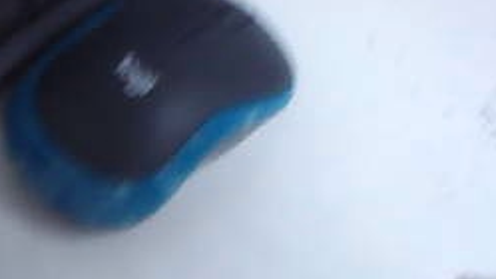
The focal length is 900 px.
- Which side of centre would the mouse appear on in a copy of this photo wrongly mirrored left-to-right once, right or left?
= right
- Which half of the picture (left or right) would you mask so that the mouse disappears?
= left
